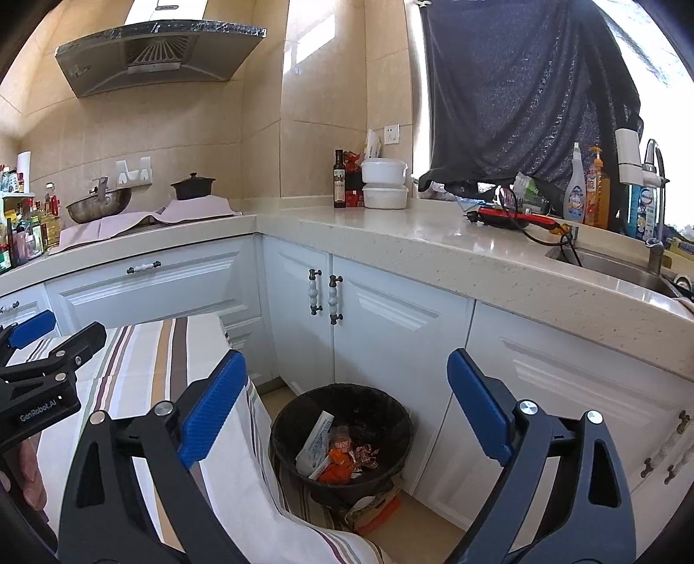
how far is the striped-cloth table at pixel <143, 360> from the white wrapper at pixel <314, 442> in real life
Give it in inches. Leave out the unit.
15.2
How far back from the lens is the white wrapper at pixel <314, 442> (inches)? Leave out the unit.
19.8
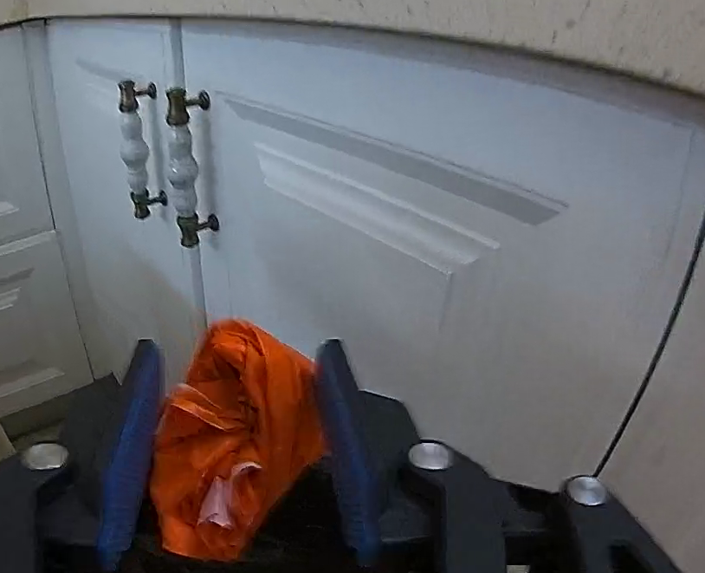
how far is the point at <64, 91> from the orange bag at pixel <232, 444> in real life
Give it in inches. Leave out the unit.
25.3
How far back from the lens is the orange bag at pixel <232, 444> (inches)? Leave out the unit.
4.6
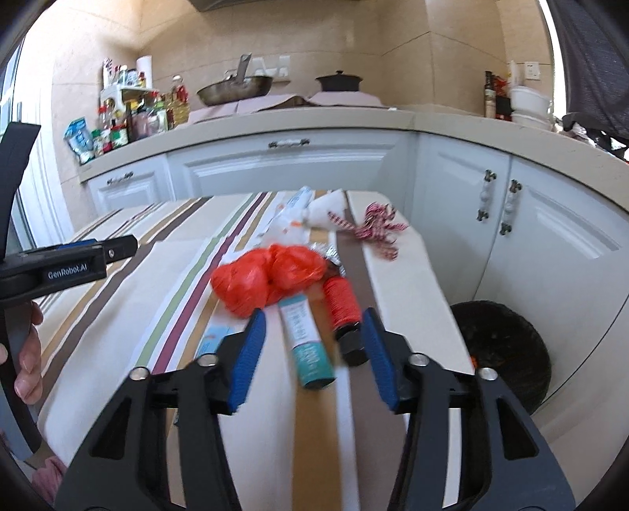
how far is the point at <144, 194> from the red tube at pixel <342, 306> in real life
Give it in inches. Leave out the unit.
31.7
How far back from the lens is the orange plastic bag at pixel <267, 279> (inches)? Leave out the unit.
7.3
